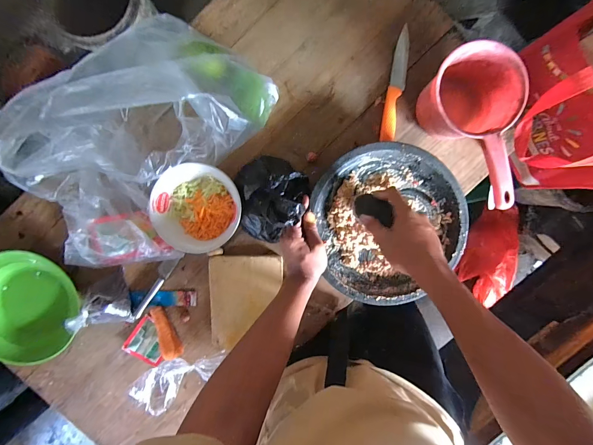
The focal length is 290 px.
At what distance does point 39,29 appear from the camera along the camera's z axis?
1140mm

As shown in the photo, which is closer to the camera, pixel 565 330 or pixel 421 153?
pixel 421 153

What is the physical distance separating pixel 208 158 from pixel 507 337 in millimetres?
504

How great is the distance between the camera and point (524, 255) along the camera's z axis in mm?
1327

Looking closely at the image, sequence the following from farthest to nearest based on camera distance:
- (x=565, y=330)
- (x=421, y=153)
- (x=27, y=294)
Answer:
1. (x=565, y=330)
2. (x=27, y=294)
3. (x=421, y=153)

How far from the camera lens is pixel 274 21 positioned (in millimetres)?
534

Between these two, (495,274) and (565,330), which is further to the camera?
(495,274)

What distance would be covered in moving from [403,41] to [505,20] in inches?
45.92

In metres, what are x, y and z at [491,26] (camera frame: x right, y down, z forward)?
(0.900, -0.905, 1.268)

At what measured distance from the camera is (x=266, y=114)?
0.508m

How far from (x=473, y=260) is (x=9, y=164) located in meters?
1.545

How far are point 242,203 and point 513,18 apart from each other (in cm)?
154.2

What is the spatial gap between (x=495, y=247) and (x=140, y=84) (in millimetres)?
1447

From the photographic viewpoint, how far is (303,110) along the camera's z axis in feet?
1.824

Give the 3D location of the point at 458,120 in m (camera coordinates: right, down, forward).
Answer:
(0.308, -0.194, 0.532)

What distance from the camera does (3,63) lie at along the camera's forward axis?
1.133 m

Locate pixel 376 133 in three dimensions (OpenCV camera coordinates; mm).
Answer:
(156, -173, 551)

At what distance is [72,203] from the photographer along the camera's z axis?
540 mm

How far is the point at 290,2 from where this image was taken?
52.7 centimetres

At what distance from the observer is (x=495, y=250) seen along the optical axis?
127.3 cm

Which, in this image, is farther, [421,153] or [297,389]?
[421,153]

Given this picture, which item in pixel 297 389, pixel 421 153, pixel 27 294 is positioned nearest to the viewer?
pixel 297 389

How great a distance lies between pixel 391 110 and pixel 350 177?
151 millimetres
